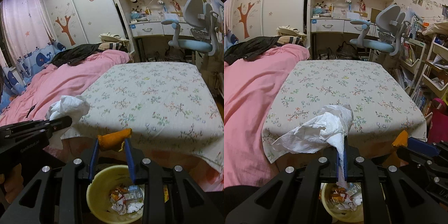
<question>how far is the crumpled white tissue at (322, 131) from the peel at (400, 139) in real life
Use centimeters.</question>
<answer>11.1 centimeters</answer>
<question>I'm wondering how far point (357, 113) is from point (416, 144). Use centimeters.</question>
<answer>17.4 centimeters</answer>
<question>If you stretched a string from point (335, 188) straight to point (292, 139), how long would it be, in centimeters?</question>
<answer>46.1 centimeters</answer>
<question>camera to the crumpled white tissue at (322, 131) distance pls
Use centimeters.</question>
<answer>9.8 centimeters</answer>
